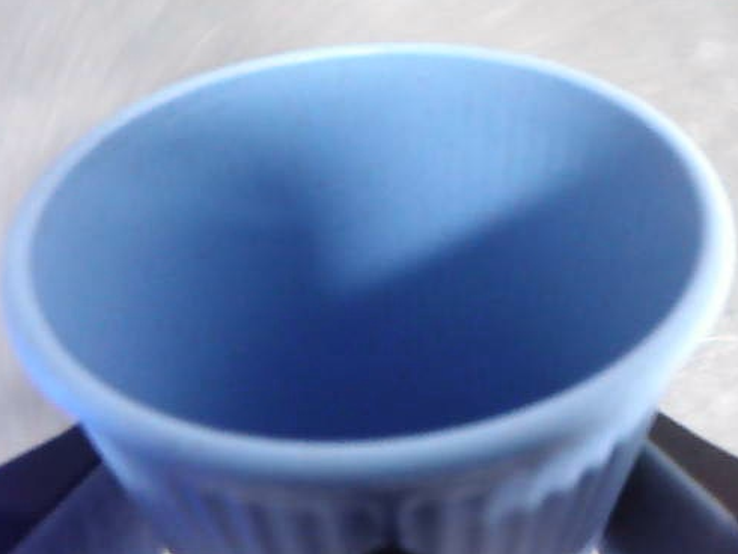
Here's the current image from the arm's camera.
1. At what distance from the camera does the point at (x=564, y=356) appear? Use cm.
roughly 10.9 cm
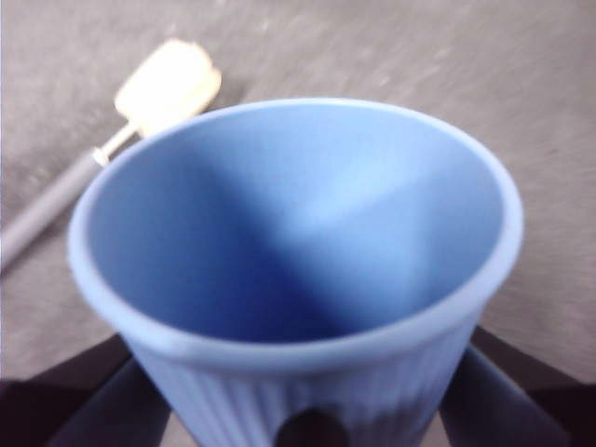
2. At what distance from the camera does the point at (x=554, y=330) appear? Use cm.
roughly 22.9 cm
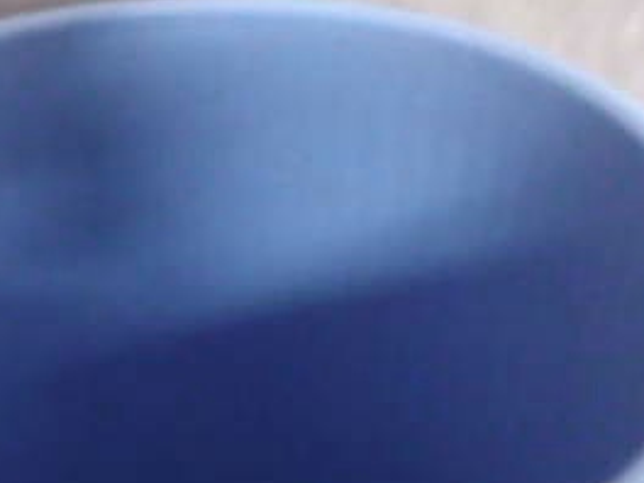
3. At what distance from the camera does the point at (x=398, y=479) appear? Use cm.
roughly 12.5 cm
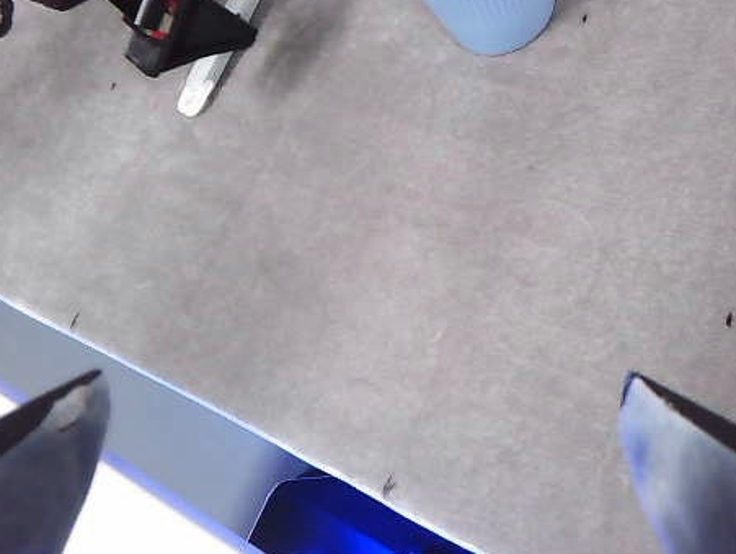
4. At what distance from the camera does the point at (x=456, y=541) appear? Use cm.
roughly 32.3 cm
